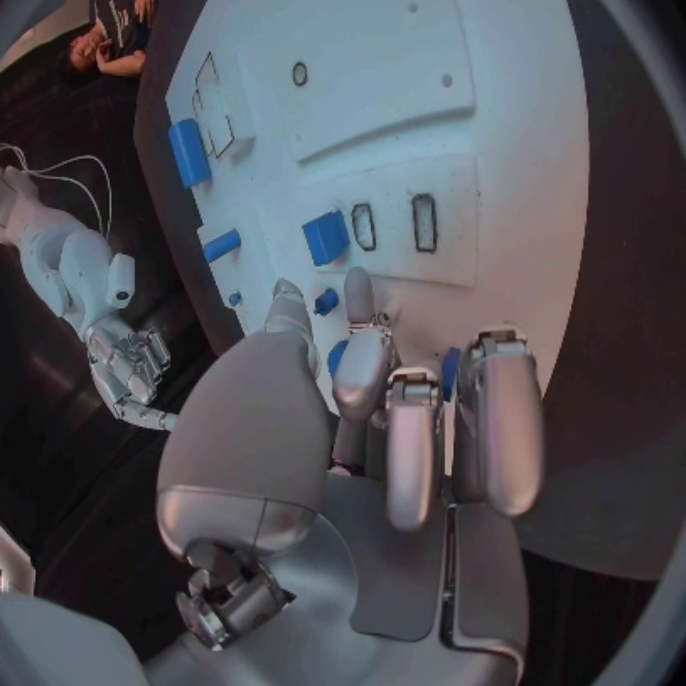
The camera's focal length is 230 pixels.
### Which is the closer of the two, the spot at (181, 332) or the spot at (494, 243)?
The spot at (494, 243).

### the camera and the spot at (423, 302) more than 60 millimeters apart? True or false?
True.

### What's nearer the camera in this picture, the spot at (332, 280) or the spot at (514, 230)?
The spot at (514, 230).

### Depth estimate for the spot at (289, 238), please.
About 175 millimeters.

